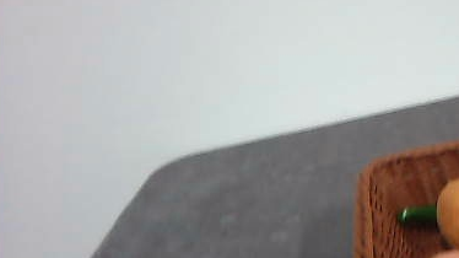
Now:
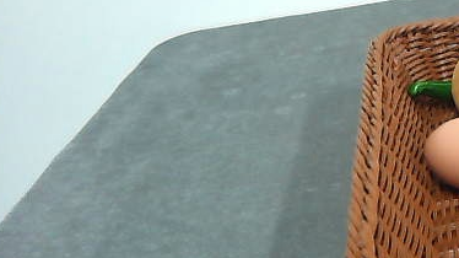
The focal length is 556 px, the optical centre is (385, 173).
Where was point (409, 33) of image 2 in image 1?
[393, 163]
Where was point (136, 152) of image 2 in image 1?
out of view
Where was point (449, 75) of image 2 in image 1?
[434, 203]
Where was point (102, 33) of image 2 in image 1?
[101, 163]
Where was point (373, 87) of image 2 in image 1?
[364, 224]
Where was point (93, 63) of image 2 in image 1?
[93, 191]
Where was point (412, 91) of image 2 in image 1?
[401, 218]
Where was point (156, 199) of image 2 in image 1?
out of view
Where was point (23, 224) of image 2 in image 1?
out of view
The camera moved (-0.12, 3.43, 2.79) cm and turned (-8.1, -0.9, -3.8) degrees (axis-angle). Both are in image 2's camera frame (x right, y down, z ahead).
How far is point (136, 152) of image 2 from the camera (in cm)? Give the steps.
In image 1: out of view, so can't triangulate
Depth ≈ 46.2 cm
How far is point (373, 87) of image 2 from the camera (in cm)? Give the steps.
In image 1: (364, 224)
Lens distortion: small
With the camera's turn undone = (364, 224) rotated by (8.1, 0.9, 3.8) degrees = (372, 144)
Parallax in y = 144 − 87 = 57 px
Pixels from centre = 144 − 173 = -29 px
Depth = (focal length × move down − pixels from centre × move ahead) ÷ parallax = (556 × 3.43 − (-29) × 2.79) ÷ 57 = (1907.08 − (-80.91)) ÷ 57 = 1987.99 ÷ 57 = 34.9 cm
